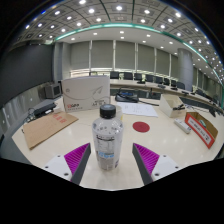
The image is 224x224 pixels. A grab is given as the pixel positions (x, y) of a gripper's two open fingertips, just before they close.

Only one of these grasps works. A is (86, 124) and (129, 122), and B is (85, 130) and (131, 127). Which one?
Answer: A

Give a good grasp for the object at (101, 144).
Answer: [[86, 121], [127, 123]]

